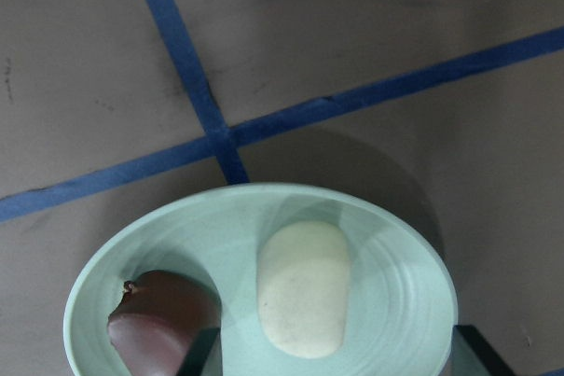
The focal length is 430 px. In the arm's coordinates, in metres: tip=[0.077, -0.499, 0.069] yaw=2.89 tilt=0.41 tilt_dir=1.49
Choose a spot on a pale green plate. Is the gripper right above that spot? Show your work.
Pale green plate: at (208, 236)
Spot straight below the gripper: (324, 287)
Error right in the picture: about -0.052 m
Error up in the picture: about 0.006 m
Picture right, in the arm's axes = (cos(yaw), sin(yaw)) = (cos(2.89), sin(2.89)) = (-0.969, 0.249)
Picture up, in the arm's axes = (-sin(yaw), cos(yaw)) = (-0.249, -0.969)
Move = error right * picture right + error up * picture up = -0.052 * (-0.969, 0.249) + 0.006 * (-0.249, -0.969) = (0.049, -0.019) m
Target = tip + move = (0.077, -0.499) + (0.049, -0.019) = (0.126, -0.518) m
Length of the move = sqrt(0.049^2 + (-0.019)^2) = 0.053 m
Lined up (within 0.02 m)? 0.053 >= 0.02, so no
